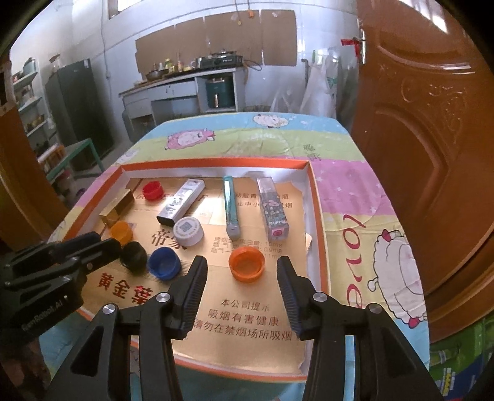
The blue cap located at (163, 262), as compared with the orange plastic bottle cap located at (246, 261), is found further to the left in the image.
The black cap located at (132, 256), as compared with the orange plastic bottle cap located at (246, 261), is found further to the left in the image.
